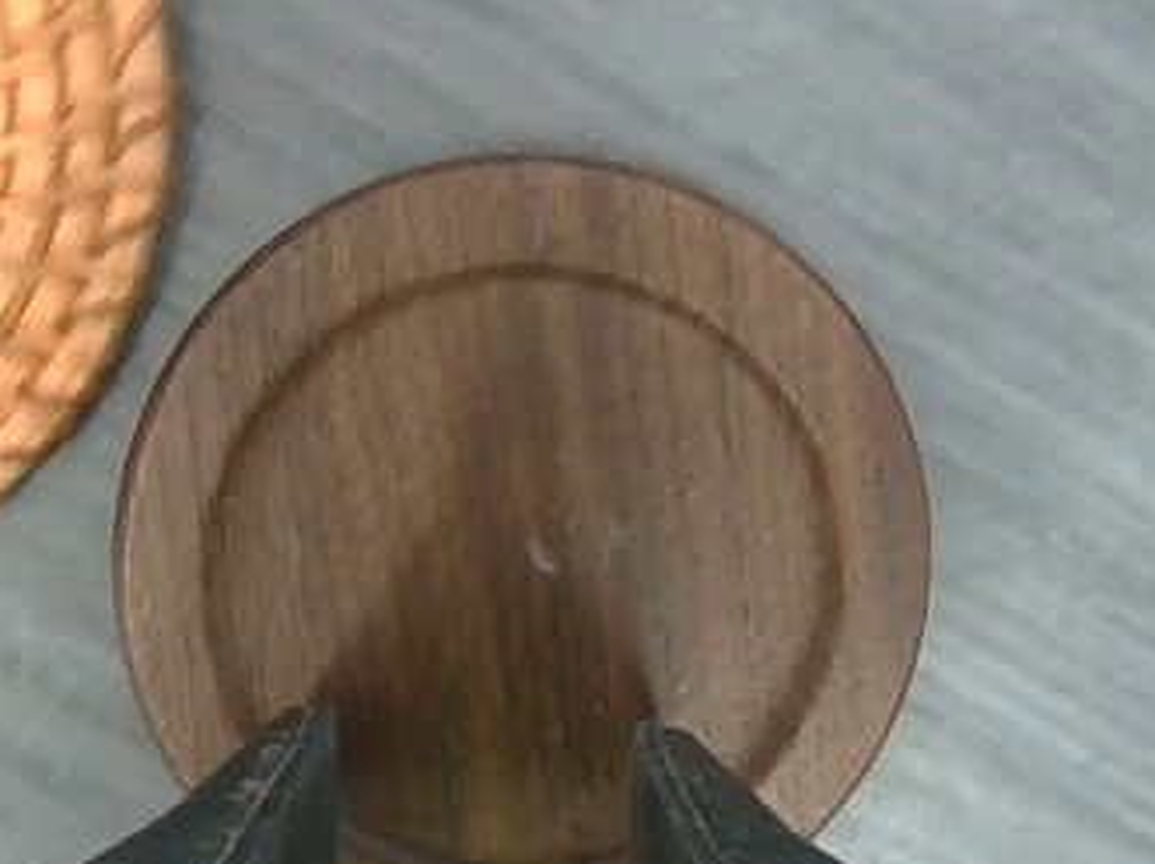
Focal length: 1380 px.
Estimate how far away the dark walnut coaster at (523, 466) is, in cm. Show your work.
Physical size ≈ 8.9 cm
Opposite edges: (227, 282), (829, 817)
Size in the image = sqrt((829 - 227)^2 + (817 - 282)^2) = 805 px
Distance = focal length * physical size / size in the image = 1380 * 8.9 / 805 = 15.3 cm
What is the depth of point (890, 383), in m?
0.146
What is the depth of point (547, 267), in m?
0.142
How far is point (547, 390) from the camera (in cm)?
14.4
